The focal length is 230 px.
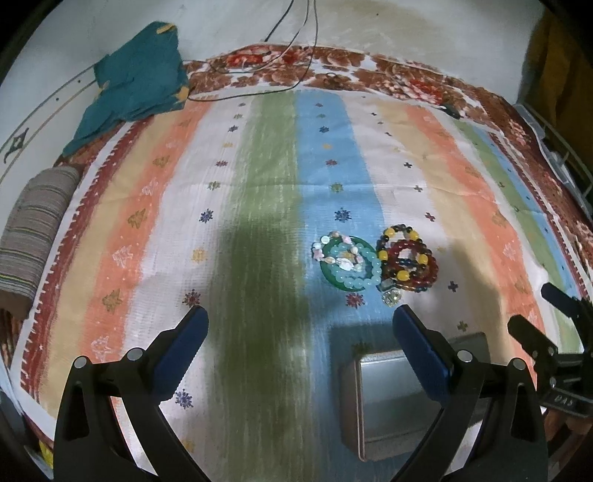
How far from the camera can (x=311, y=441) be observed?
0.158m

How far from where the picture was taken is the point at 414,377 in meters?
0.194

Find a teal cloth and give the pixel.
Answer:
[133,85]

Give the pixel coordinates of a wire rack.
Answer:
[556,141]

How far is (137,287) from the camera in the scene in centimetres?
23.3

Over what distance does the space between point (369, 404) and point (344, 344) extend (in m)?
0.072

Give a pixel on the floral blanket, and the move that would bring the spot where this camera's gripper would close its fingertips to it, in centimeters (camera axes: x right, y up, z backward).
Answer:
(407, 81), offset (39.3, 63.2, -47.7)

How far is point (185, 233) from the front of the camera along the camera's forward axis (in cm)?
27.9

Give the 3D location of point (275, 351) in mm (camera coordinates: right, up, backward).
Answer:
(-25, -105, -208)

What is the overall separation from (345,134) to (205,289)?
0.383m

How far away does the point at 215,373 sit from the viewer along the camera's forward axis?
19.0 cm

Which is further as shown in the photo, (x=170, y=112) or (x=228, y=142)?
(x=170, y=112)

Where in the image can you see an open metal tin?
(389,404)

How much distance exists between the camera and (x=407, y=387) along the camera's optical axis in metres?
0.189

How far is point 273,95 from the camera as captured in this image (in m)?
0.510

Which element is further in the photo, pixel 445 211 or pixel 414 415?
pixel 445 211

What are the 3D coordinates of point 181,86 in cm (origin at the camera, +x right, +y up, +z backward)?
(-38.2, 50.7, -52.6)

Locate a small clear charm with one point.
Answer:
(390, 295)

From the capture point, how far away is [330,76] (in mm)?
592

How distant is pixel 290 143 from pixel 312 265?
0.813ft

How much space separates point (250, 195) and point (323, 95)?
0.415 m

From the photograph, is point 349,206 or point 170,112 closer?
point 349,206

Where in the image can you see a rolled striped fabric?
(29,230)
